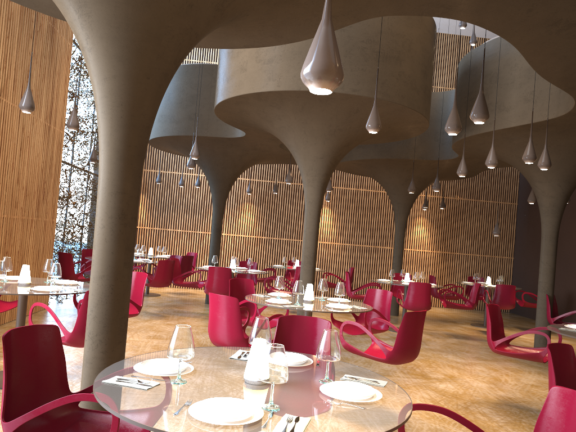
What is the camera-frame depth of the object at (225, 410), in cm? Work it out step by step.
Opposite edges: (190, 409), (254, 409)
True size across the line of sight ≈ 28.2 cm
Size in pixels = 254 - 190 = 64 px
Focal length ≈ 500 px
Distance = focal length * true size / size in pixels = 500 * 28.2 / 64 = 220.3 cm
